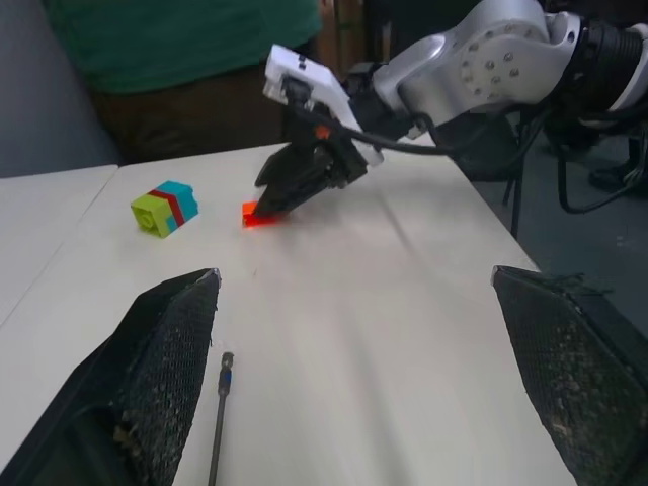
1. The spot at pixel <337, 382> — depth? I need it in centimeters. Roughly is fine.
23 centimeters
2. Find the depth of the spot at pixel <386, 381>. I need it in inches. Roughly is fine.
9 inches
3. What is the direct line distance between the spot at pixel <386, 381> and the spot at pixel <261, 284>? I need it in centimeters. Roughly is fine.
12 centimeters
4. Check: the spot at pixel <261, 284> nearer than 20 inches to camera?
Yep
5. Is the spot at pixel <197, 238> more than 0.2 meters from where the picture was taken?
Yep
